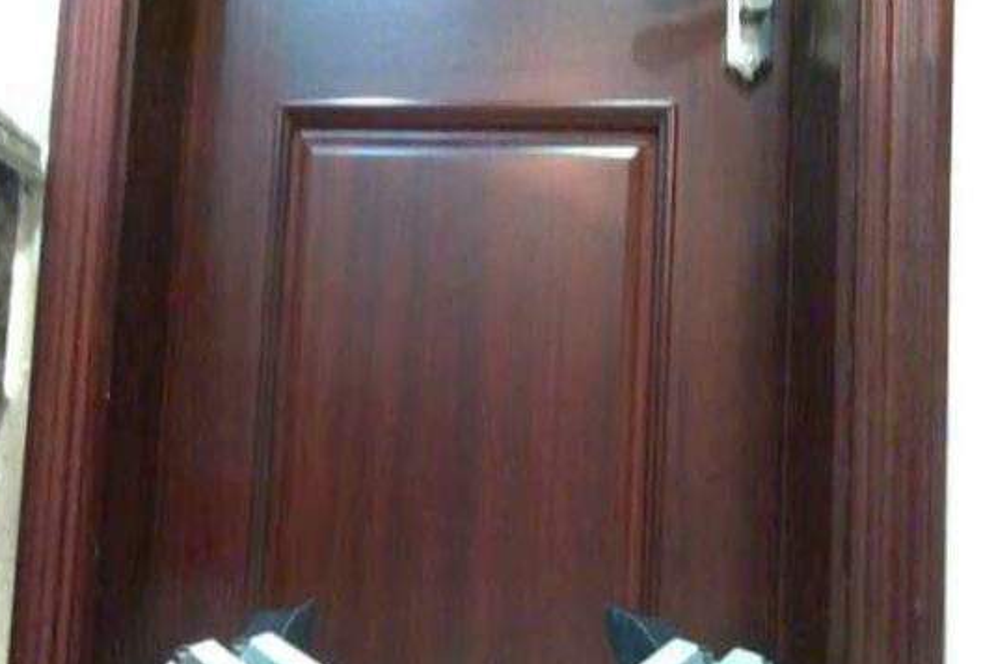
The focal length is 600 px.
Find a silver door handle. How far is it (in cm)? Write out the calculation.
Location: (749, 17)
Endpoints: (726, 24), (773, 24)
Size in pixels = 773 - 726 = 47 px
Real size ≈ 4.6 cm
Distance = focal length * real size / size in pixels = 600 * 4.6 / 47 = 58.7 cm
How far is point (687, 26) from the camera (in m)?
0.65
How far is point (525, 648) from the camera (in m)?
0.63
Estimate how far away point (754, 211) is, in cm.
62.8
